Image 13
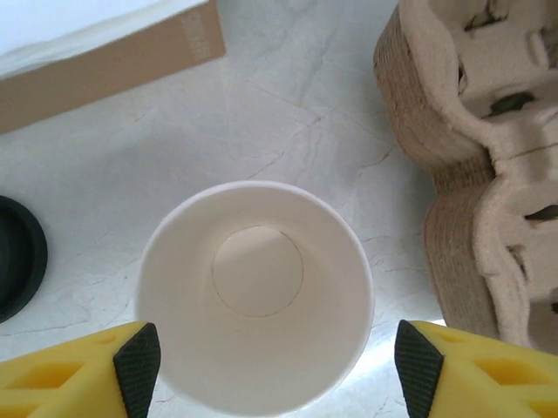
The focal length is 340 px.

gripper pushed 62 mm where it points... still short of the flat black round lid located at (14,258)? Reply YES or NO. YES
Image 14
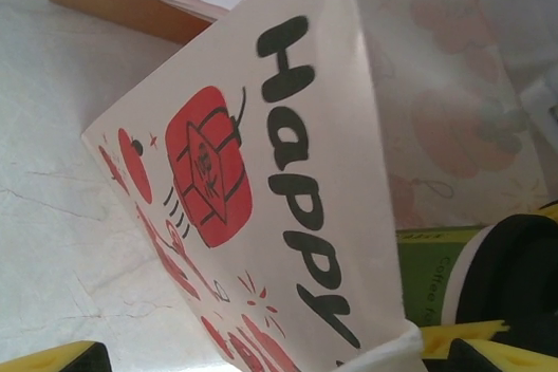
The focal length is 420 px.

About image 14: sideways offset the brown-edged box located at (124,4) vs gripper For the brown-edged box located at (124,4): 98 mm left.
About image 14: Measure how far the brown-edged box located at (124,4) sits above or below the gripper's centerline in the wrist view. About 72 mm up.
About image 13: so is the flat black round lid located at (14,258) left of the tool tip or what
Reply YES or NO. YES
